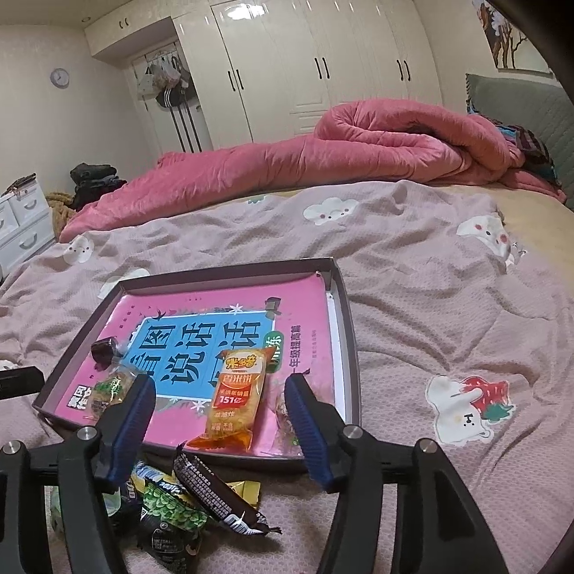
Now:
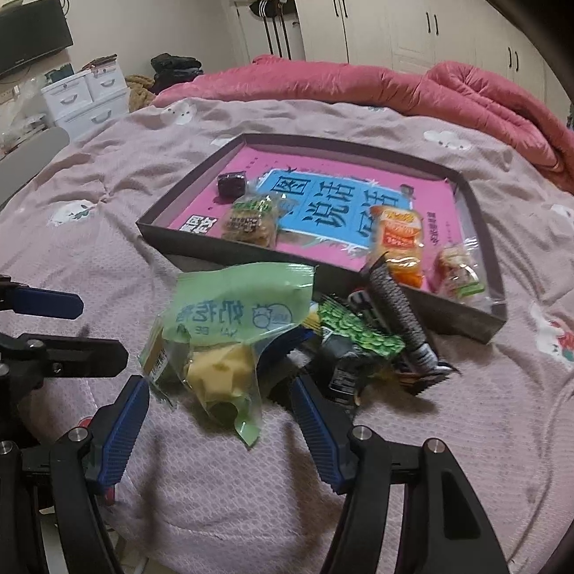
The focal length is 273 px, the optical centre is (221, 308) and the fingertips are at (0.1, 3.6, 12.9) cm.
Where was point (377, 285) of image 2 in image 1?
[178, 472]
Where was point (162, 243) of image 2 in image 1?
[55, 420]
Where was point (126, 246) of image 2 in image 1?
[32, 420]
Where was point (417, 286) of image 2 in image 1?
[242, 448]
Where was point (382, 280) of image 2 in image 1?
[181, 468]
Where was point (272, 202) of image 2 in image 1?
[124, 377]
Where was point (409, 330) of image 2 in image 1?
[211, 507]
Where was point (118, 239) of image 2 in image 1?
[27, 413]
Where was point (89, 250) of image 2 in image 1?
[8, 422]
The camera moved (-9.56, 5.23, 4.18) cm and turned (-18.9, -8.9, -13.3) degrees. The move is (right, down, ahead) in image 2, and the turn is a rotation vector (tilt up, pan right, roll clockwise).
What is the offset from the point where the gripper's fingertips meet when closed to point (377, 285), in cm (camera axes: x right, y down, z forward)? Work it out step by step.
Same point in image 1: (178, 472)
Lens distortion: too large to triangulate
Estimated depth ≈ 12.1 cm
Right of the camera ≈ 7.8 cm
Down from the camera ≈ -1.2 cm
Offset = (right, down, depth) - fingertips = (7.8, -1.2, 12.1) - (0.1, 3.6, 12.9) = (7.7, -4.8, -0.8) cm
Is that point where the fingertips would close? no
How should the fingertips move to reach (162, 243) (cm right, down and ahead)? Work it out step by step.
Same point in image 1: (55, 420)
Lens distortion: too large to triangulate
Estimated depth ≈ 22.4 cm
Right of the camera ≈ -5.0 cm
Down from the camera ≈ -5.5 cm
Offset = (right, down, depth) - fingertips = (-5.0, -5.5, 22.4) - (0.1, 3.6, 12.9) = (-5.1, -9.1, 9.5) cm
Is that point where the fingertips would close? no
